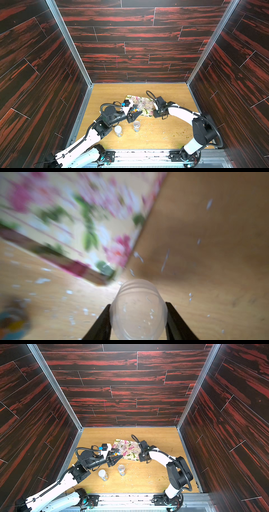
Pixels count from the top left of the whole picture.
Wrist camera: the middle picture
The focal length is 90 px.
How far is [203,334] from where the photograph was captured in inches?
5.76

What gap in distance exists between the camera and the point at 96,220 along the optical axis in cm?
12.3

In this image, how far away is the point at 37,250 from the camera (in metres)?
0.124

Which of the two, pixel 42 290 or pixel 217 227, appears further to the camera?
pixel 42 290

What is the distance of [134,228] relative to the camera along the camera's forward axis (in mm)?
123

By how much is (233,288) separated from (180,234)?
0.107 m

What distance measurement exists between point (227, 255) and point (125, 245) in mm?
139

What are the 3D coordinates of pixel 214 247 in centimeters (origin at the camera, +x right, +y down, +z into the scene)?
(10.5, -1.0, 12.6)

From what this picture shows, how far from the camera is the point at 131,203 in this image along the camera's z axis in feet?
0.388

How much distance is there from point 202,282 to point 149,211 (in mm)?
119

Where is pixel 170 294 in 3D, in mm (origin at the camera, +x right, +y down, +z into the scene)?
(49, 54, 138)

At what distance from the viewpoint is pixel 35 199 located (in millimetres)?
121

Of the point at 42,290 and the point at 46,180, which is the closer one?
the point at 46,180

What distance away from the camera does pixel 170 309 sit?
0.086 metres

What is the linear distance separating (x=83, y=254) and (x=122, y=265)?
56 mm

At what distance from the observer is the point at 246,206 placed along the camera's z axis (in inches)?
4.63
